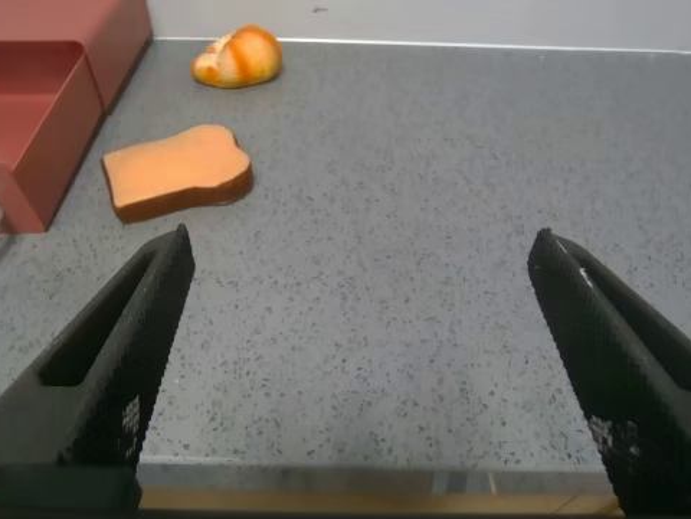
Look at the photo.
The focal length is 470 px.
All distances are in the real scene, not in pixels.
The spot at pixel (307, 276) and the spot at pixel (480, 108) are 12.1 inches apart.
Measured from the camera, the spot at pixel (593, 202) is 16.2 inches away.
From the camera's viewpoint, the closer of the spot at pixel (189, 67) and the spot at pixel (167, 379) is the spot at pixel (167, 379).
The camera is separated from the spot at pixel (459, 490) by 9.9 inches.
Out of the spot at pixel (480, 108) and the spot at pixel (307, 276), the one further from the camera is the spot at pixel (480, 108).
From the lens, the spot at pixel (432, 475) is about 9.8 inches away.
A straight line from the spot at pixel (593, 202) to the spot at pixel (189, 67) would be 18.6 inches long.
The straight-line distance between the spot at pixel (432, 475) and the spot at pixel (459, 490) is 0.8 inches.
